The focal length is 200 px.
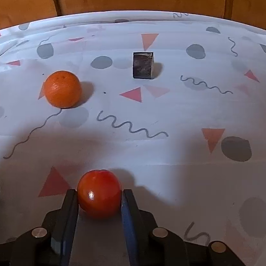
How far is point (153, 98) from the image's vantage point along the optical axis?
210mm

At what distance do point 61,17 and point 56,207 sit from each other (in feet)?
1.302

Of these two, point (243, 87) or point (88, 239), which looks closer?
point (88, 239)

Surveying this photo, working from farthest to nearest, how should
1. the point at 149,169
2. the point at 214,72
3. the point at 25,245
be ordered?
the point at 214,72, the point at 149,169, the point at 25,245

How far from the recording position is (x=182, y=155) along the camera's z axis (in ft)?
0.511

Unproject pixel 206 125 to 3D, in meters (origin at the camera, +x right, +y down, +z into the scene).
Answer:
(0.071, -0.007, 0.179)

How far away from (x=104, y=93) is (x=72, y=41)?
126 mm

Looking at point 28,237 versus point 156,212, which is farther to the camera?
point 156,212

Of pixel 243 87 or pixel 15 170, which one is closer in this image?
pixel 15 170

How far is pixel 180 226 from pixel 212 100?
14.3 centimetres

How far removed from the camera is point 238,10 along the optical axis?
1.138 ft

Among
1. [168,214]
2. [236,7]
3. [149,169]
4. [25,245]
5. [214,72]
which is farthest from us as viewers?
[236,7]

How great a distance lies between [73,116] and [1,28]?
0.439 metres

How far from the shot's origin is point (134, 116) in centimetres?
18.9

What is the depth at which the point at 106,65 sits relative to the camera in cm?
25.9

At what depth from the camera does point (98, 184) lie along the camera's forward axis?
0.112m

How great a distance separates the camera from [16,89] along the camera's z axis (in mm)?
227

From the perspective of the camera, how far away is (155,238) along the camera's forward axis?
0.076 meters

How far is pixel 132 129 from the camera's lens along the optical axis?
176mm

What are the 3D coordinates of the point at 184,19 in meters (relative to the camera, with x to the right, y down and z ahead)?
(0.115, -0.232, 0.353)

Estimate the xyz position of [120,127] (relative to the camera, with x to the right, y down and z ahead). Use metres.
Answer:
(-0.011, -0.005, 0.178)

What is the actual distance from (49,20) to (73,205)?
416 mm

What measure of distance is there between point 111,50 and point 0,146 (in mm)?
206
